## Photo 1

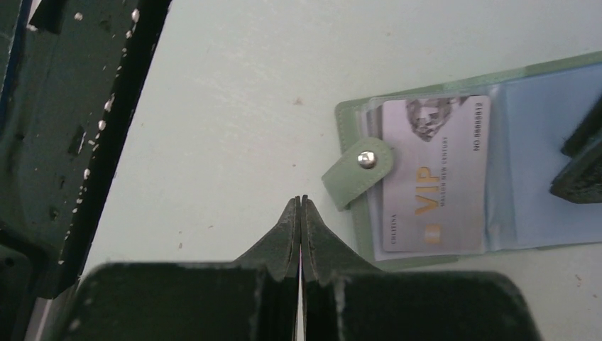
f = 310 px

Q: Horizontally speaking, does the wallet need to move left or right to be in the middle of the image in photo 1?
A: left
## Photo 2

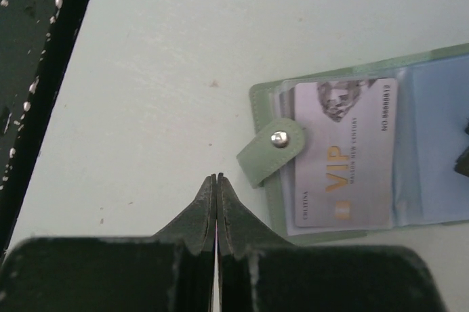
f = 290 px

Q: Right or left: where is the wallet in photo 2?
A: right
